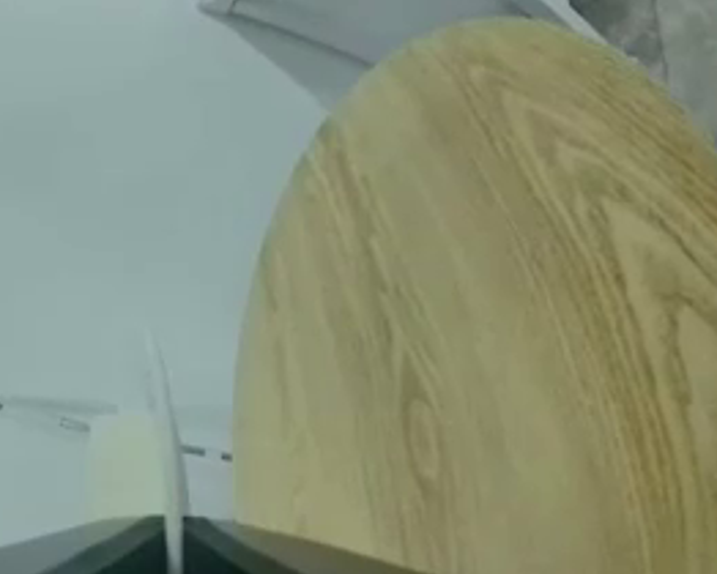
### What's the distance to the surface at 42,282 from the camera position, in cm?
68.5 centimeters.

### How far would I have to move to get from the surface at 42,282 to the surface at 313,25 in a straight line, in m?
0.873 meters.

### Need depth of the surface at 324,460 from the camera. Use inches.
14.2 inches.

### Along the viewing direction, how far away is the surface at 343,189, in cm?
41.8 centimeters.

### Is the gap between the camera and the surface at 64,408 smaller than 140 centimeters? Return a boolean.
True

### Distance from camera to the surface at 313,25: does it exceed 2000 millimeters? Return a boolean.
False

